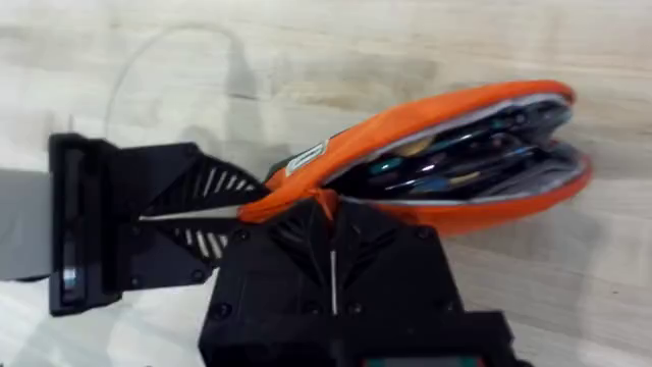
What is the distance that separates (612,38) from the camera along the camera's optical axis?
10.04 inches

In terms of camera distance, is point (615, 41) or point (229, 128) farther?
point (229, 128)

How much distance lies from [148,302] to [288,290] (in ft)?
1.08

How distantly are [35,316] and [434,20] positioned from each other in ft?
1.74

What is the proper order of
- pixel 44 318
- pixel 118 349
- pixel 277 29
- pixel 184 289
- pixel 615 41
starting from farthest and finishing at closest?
pixel 44 318
pixel 118 349
pixel 184 289
pixel 277 29
pixel 615 41

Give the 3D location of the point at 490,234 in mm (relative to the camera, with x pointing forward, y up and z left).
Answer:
(281, -43, -120)

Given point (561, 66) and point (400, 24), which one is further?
point (400, 24)

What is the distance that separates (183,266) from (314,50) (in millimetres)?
205

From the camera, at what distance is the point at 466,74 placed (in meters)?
0.28

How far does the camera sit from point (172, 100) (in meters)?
0.37

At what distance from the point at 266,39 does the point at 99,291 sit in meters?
0.24

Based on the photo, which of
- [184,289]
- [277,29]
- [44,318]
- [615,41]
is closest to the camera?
[615,41]

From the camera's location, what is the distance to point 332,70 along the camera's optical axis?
1.043 ft

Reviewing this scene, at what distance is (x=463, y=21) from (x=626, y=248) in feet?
0.65

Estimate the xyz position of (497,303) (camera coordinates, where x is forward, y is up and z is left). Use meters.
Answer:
(0.279, -0.094, -0.125)

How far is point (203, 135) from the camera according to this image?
0.36 meters

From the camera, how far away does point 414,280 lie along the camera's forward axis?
0.12 meters

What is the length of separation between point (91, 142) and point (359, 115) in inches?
7.53

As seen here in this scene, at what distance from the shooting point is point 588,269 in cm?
26.1

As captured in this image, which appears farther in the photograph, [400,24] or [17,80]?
[17,80]

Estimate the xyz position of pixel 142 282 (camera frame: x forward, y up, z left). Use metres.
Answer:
(0.220, -0.062, 0.111)

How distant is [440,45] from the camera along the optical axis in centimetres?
29.0

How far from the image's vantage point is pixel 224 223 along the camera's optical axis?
236 mm
